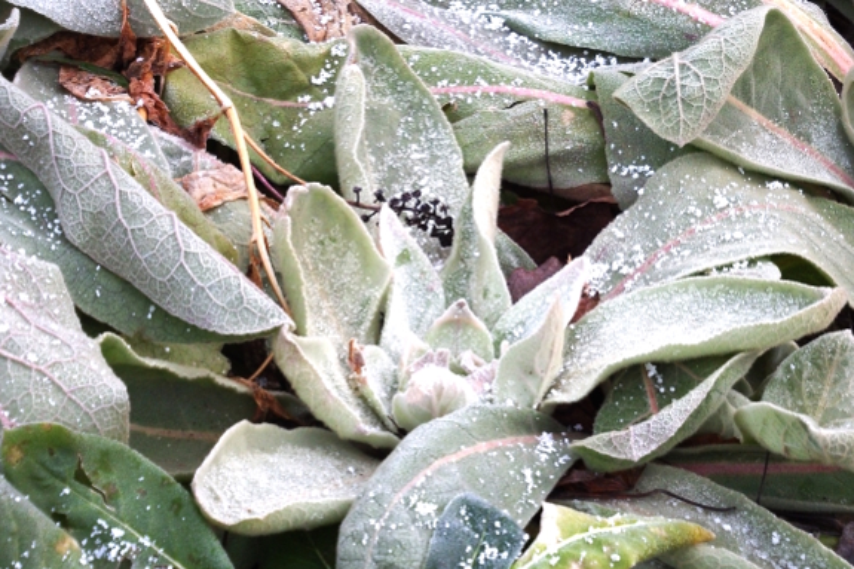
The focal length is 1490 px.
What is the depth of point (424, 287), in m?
0.563
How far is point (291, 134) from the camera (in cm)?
62.6
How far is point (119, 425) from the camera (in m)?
0.494
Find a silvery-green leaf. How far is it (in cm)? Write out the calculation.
Pixel: (688, 324)
Edge pixels: (566, 354), (842, 291)
Span in pixels = √((842 - 566)² + (354 - 291)²) = 283 px
Actual span ≈ 10.0 cm
Distance from the camera = focal length × actual span / span in pixels = 1490 × 10.0 / 283 = 52.7 cm
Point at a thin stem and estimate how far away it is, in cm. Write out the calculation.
Pixel: (271, 159)
Edge pixels: (244, 137), (303, 184)
Span in pixels = √((303 - 244)² + (184 - 137)²) = 75 px
Actual span ≈ 3.1 cm
Distance from the camera = focal length × actual span / span in pixels = 1490 × 3.1 / 75 = 61.6 cm
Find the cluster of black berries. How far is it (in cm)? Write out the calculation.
Pixel: (416, 213)
Edge pixels: (354, 187), (452, 228)
Span in pixels = √((452 - 354)² + (228 - 187)²) = 106 px
Actual span ≈ 4.2 cm
Distance from the camera = focal length × actual span / span in pixels = 1490 × 4.2 / 106 = 59.0 cm
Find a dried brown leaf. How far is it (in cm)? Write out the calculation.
Pixel: (216, 186)
Edge pixels: (184, 189), (245, 183)
Span in pixels = √((245 - 184)² + (189 - 183)²) = 61 px
Actual span ≈ 2.4 cm
Distance from the camera = focal length × actual span / span in pixels = 1490 × 2.4 / 61 = 58.6 cm
